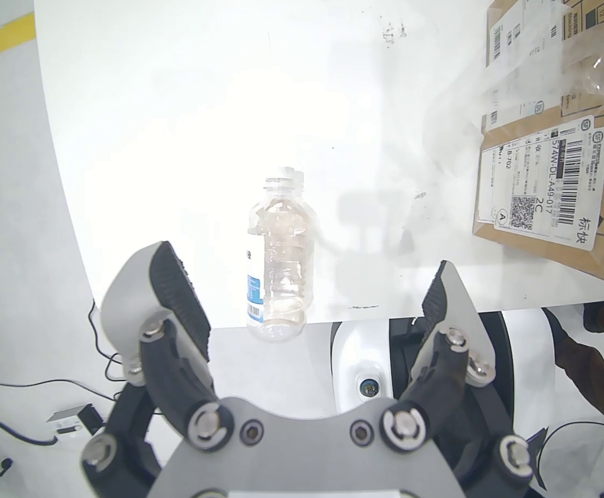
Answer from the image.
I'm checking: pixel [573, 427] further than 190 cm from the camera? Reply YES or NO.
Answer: NO
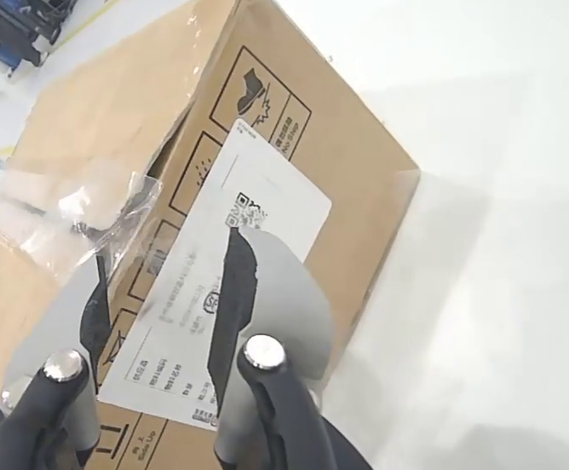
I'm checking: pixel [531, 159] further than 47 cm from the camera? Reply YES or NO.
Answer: NO
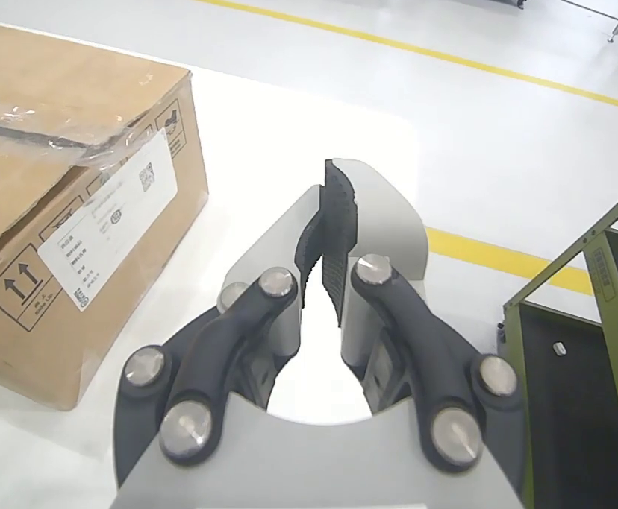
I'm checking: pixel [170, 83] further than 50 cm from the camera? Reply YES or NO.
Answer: NO
